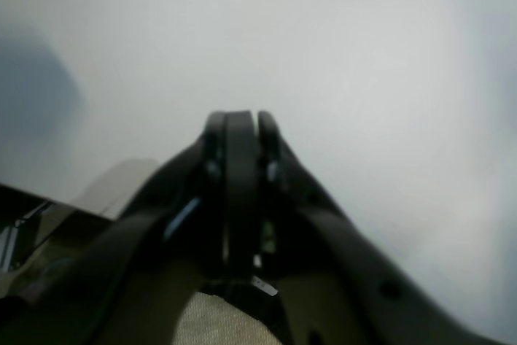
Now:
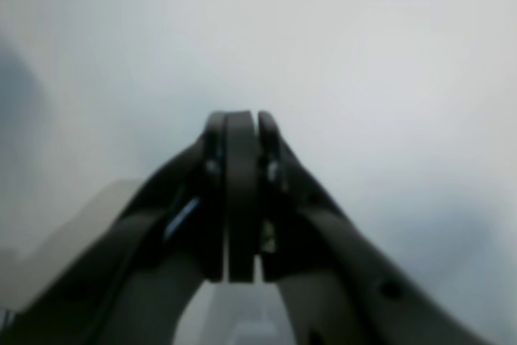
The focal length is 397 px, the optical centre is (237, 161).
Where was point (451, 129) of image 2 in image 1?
[488, 25]
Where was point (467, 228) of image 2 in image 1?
[496, 132]
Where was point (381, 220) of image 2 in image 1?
[404, 118]
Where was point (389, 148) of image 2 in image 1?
[419, 41]
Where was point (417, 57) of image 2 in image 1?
out of view
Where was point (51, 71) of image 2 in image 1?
out of view
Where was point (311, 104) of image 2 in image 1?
out of view
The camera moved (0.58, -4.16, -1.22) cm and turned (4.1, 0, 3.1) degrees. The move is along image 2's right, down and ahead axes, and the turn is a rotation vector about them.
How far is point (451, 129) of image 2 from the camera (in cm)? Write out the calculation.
Same point in image 1: (488, 25)
Lens distortion: small
Without the rotation = (488, 25) rotated by (-4.1, 0, -3.1) degrees = (476, 43)
Shift in y = 43 - 129 = -86 px
Pixels from centre = 43 - 161 = -118 px
Depth = (focal length × move down - pixels from centre × move ahead) / shift = (397 × (-4.16) - (-118) × (-1.22)) / (-86) = (-1651.52 - 143.96) / (-86) = -1795.48 / (-86) = 20.9 cm
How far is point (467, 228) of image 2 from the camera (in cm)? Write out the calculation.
Same point in image 1: (496, 132)
Lens distortion: small
Without the rotation = (496, 132) rotated by (-4.1, 0, -3.1) degrees = (494, 147)
Shift in y = 147 - 228 = -81 px
Pixels from centre = 147 - 161 = -14 px
Depth = (focal length × move down - pixels from centre × move ahead) / shift = (397 × (-4.16) - (-14) × (-1.22)) / (-81) = (-1651.52 - 17.08) / (-81) = -1668.6 / (-81) = 20.6 cm
